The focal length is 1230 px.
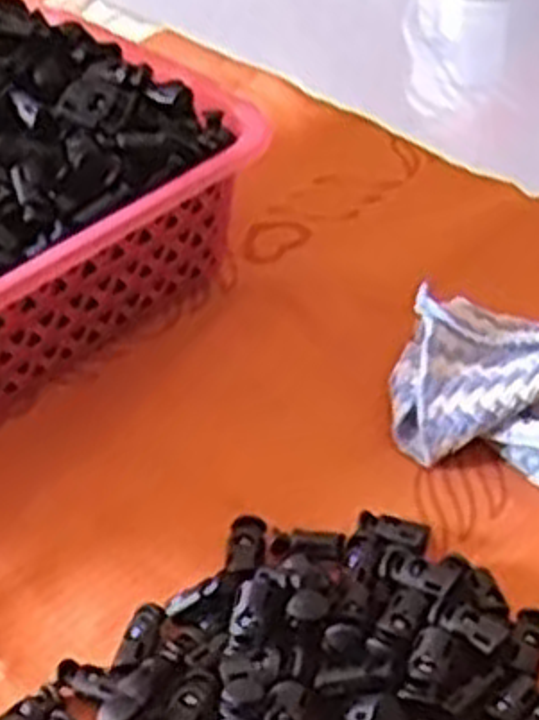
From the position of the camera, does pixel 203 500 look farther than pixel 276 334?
No

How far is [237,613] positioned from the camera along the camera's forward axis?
0.413 metres

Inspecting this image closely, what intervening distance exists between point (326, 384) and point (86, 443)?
0.337 feet

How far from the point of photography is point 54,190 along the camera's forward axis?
50.4 centimetres

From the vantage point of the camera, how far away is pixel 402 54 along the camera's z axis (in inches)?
78.41

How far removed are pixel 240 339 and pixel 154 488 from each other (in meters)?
0.089

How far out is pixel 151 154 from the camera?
50.9 centimetres

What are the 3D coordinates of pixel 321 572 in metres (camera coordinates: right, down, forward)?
(0.019, 0.076, 0.435)

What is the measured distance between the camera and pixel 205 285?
577 mm

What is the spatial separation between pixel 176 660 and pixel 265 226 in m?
0.261

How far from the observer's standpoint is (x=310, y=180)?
64.1 centimetres

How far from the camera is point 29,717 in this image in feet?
1.313

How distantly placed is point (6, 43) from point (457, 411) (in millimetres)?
258

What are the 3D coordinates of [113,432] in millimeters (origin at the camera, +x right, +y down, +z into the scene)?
(-64, 31, 517)

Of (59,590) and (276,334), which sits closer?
(59,590)

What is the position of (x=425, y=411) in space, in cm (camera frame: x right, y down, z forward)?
(6.0, 2.0, 47.3)

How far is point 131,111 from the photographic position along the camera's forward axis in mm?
533

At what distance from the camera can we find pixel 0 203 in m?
0.500

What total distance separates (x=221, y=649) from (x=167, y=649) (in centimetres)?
2.1

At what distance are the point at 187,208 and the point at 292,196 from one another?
11.2cm
